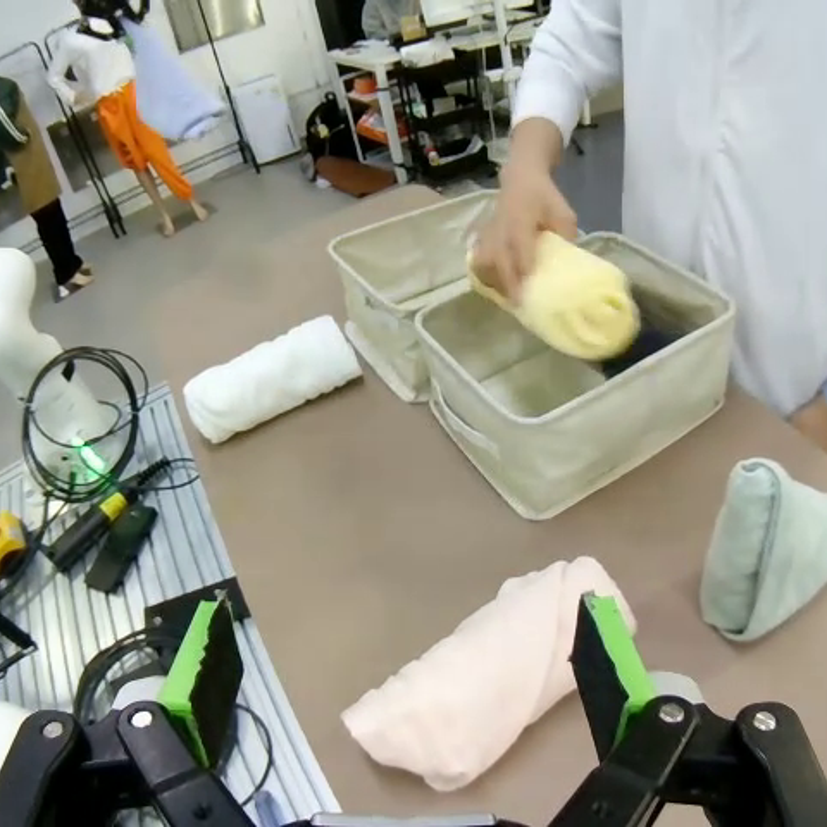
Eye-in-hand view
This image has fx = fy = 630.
Operator: Measuring horizontal pixel position from the image's left edge, is the yellow roll at 578,305 nearer to that edge than the white roll at 310,360?
Robot: No.
Operator: In a horizontally flipped copy of this image, which side of the yellow roll at 578,305 would the white roll at 310,360 be on, left or right?
Robot: Right.
